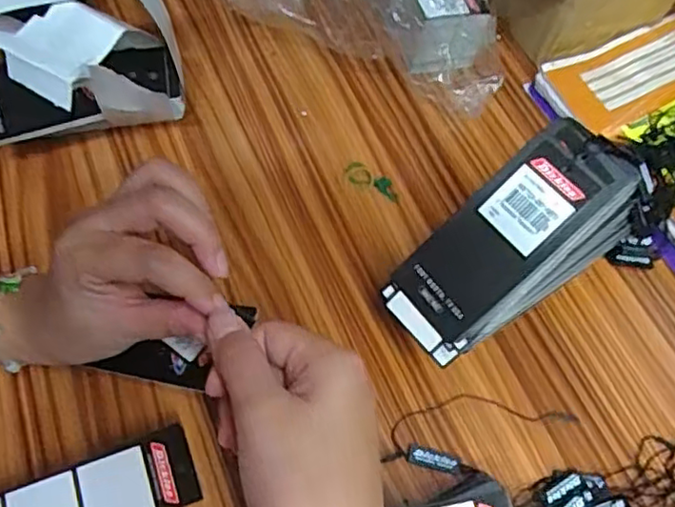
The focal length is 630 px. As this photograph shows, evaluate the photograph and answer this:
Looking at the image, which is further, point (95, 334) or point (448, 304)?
point (448, 304)

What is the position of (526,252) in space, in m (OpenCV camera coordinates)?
(0.093, -0.001, 0.312)

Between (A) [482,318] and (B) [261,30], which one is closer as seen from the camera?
(A) [482,318]

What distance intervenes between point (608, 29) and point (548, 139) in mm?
227

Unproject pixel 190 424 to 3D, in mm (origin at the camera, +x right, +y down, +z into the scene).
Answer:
(-78, 91, 337)

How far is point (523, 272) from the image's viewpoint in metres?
0.31

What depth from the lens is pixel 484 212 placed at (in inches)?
12.64

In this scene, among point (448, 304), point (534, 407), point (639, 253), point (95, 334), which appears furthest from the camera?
point (639, 253)

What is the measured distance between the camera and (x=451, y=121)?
18.15 inches

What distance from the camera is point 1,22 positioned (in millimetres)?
367

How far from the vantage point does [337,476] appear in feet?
0.69

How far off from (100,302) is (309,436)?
123 mm

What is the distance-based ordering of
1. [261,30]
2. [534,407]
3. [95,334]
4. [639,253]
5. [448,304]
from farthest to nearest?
1. [261,30]
2. [639,253]
3. [534,407]
4. [448,304]
5. [95,334]

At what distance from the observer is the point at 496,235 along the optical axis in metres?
0.32

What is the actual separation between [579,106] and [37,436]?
42.0cm

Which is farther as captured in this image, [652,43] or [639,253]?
[652,43]

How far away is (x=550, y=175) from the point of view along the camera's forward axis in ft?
1.02

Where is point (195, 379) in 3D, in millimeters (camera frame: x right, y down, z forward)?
(-71, 63, 314)

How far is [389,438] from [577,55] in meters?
0.33

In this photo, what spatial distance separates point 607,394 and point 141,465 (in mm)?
257

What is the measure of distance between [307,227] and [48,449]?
198 millimetres

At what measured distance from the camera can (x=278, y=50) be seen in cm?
48.1

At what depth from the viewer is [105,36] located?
356 mm
